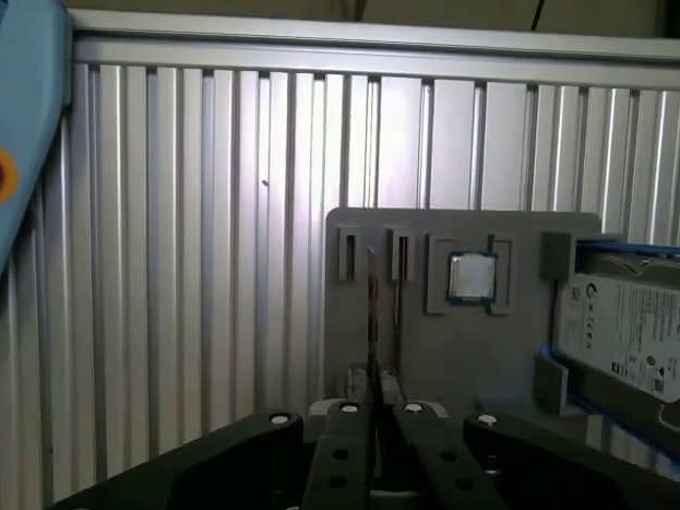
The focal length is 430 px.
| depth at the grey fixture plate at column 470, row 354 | 0.322m. |
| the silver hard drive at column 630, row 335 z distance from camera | 0.243m. |
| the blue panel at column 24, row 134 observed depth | 0.273m. |
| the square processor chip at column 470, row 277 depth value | 0.306m. |
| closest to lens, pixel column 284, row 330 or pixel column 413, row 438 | Pixel column 413, row 438. |
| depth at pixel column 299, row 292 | 0.321m. |
